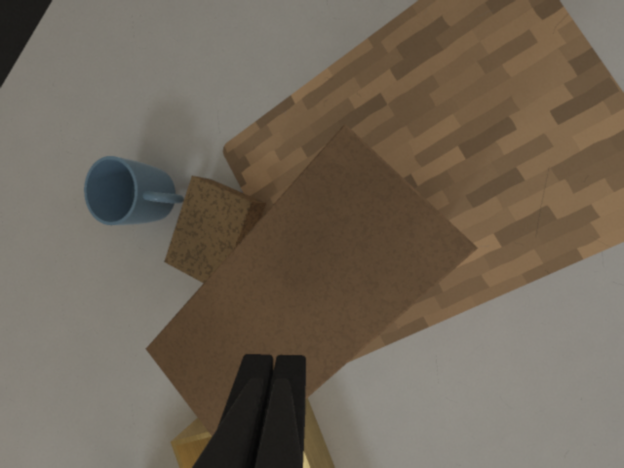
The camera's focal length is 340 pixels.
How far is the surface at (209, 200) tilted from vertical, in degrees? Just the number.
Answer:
90
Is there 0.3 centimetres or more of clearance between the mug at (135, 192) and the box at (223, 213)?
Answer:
Yes.
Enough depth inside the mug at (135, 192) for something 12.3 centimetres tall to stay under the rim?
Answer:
No.
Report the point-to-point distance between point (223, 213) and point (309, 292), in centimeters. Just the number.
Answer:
25.0
